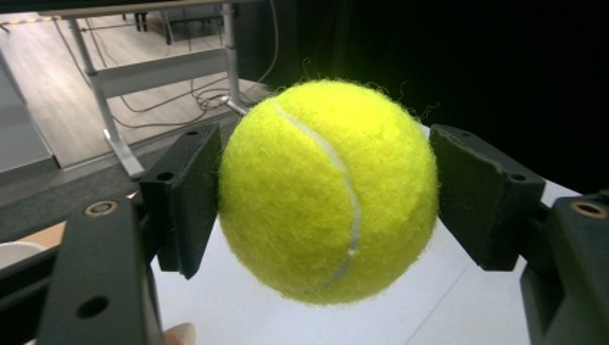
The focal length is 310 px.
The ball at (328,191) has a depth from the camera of 8.0 centimeters.
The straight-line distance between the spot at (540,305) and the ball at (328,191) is 5.4 centimeters.
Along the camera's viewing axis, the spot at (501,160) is 8.3 centimeters out.
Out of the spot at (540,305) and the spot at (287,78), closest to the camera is the spot at (540,305).
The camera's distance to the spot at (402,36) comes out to 137.1 centimeters.
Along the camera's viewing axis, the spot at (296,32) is 174.3 centimeters out.
